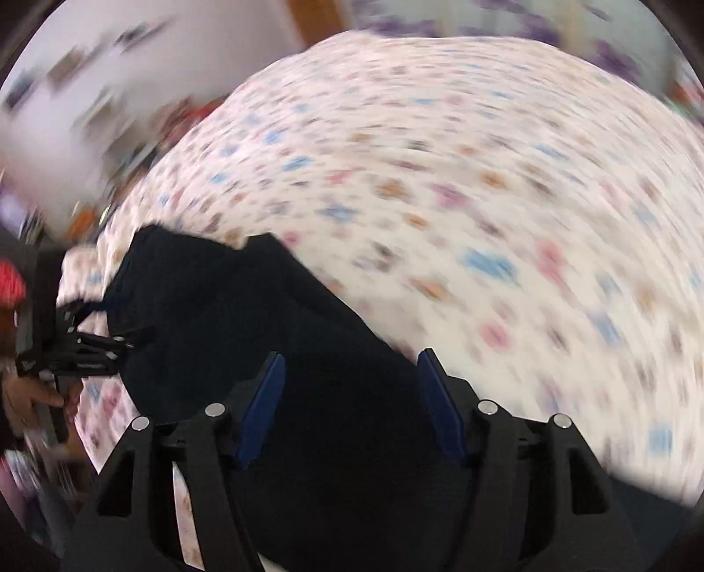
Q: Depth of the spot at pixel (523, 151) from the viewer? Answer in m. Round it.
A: 0.26 m from the camera.
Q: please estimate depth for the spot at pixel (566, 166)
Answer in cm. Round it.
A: Around 23 cm.
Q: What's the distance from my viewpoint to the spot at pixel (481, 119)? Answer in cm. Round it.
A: The spot at pixel (481, 119) sits about 32 cm away.
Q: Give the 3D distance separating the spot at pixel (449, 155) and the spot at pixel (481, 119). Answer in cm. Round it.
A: Estimated: 13 cm.
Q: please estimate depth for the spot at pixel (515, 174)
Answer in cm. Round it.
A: 24 cm or so.
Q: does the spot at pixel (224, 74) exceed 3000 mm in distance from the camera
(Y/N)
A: N
